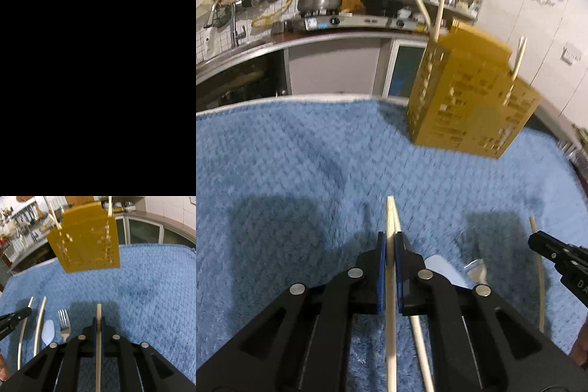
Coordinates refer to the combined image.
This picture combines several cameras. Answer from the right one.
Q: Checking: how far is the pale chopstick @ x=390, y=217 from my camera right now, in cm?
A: I'd estimate 13.2 cm.
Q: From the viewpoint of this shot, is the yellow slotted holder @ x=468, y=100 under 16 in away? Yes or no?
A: yes
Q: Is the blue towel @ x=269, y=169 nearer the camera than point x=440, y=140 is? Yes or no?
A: yes
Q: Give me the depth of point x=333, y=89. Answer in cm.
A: The depth is 89.6 cm.
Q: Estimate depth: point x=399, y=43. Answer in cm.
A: Looks like 79.6 cm.
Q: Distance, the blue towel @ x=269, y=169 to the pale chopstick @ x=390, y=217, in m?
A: About 0.141 m.
